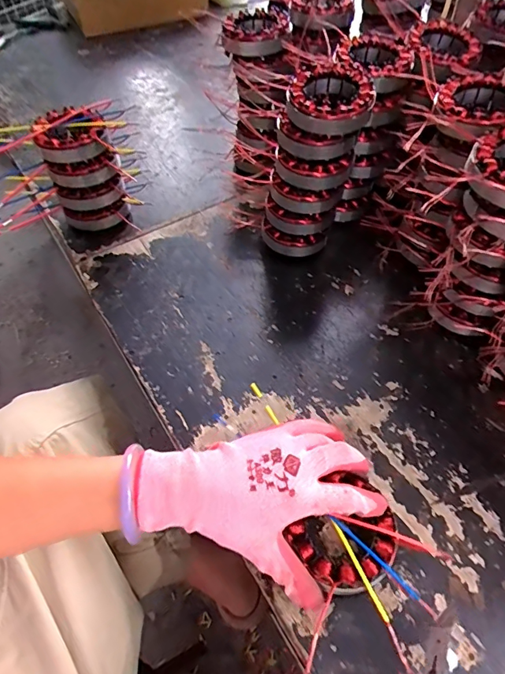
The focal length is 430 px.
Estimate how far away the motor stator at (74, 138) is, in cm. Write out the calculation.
Endpoints: (33, 138), (105, 138)
Physical span ≈ 8.9 cm
Span in the image = 105 - 33 = 72 px
Depth = focal length * physical span / span in the image = 430 * 8.9 / 72 = 53.2 cm
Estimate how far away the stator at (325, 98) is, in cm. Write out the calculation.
Endpoints: (286, 97), (376, 97)
Physical span ≈ 9.3 cm
Span in the image = 376 - 286 = 90 px
Depth = focal length * physical span / span in the image = 430 * 9.3 / 90 = 44.4 cm
